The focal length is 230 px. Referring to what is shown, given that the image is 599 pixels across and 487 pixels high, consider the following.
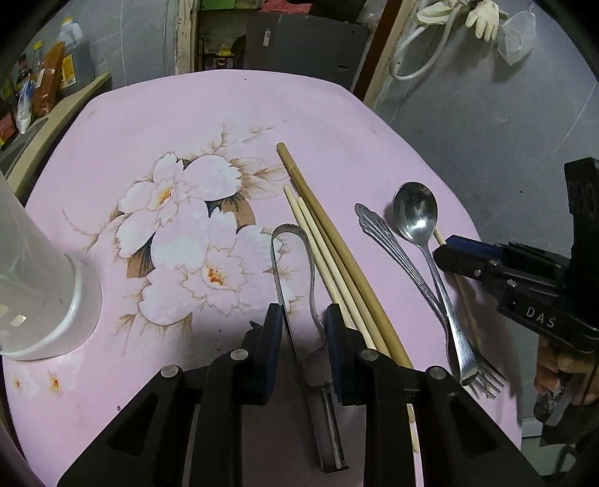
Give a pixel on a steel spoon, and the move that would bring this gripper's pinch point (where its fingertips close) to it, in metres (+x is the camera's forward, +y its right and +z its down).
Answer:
(416,214), offset (0.020, 0.084, -0.063)

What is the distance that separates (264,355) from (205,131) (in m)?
0.202

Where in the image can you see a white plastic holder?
(34, 285)

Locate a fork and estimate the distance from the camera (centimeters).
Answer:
[404,259], 15.3 centimeters

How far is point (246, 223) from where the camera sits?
146 millimetres

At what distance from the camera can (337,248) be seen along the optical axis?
0.146m

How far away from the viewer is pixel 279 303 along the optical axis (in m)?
0.125

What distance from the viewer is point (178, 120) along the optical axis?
0.188 metres

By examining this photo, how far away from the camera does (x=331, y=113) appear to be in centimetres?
25.0

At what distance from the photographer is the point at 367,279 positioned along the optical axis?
142 millimetres

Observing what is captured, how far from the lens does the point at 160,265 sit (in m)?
0.116

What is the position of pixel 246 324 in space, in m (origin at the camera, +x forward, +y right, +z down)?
(0.113, -0.028, 0.037)

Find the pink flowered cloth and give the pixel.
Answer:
(210,124)

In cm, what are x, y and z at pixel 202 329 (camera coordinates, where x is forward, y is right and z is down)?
(10.5, -5.0, 3.9)

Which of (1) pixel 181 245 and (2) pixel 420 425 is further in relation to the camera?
(1) pixel 181 245

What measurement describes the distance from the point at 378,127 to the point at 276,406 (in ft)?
1.027

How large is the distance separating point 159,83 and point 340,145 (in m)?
0.298

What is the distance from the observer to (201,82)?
0.239 meters

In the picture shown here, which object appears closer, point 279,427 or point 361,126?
point 279,427

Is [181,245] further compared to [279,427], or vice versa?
[181,245]

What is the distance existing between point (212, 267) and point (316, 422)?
4.00 inches
